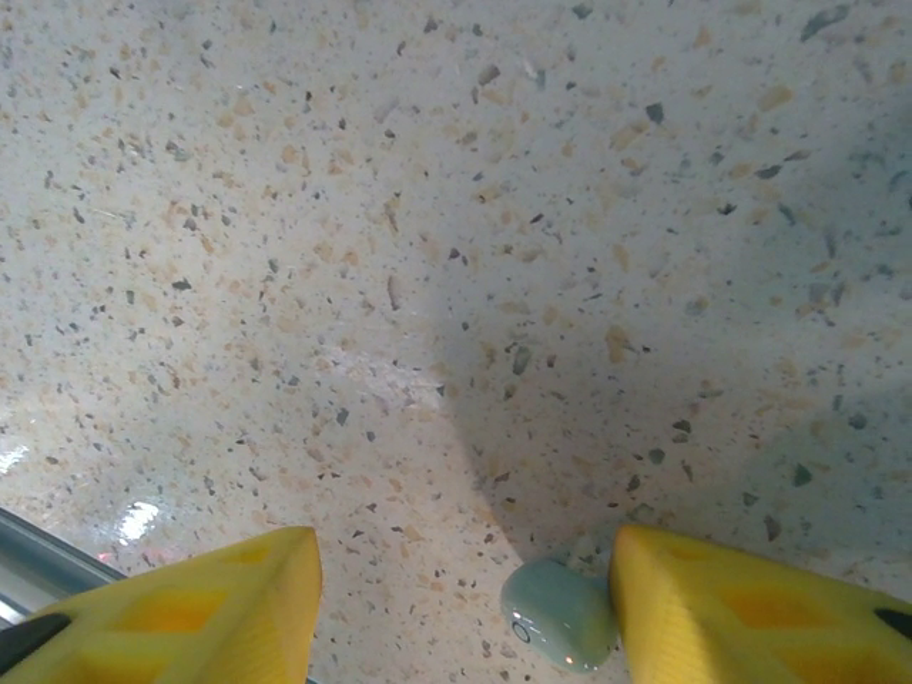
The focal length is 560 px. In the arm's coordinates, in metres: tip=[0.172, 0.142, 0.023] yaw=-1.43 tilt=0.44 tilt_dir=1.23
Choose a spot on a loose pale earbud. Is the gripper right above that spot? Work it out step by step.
Loose pale earbud: at (559, 616)
Going straight down, the gripper lands at: (497, 508)
Gap right in the picture ~ 0.014 m
Gap up in the picture ~ -0.012 m
Picture right, in the arm's axes = (cos(yaw), sin(yaw)) = (cos(-1.43), sin(-1.43)) = (0.140, -0.990)
Picture up, in the arm's axes = (-sin(yaw), cos(yaw)) = (0.990, 0.140)
Move = gap right * picture right + gap up * picture up = 0.014 * (0.140, -0.990) + (-0.012) * (0.990, 0.140) = (-0.010, -0.016) m
Target = tip + move = (0.172, 0.142) + (-0.010, -0.016) = (0.162, 0.126) m
Length of the move = sqrt((-0.010)**2 + (-0.016)**2) = 0.019 m
Lined up (within 0.02 m)? 0.019 < 0.02, so yes
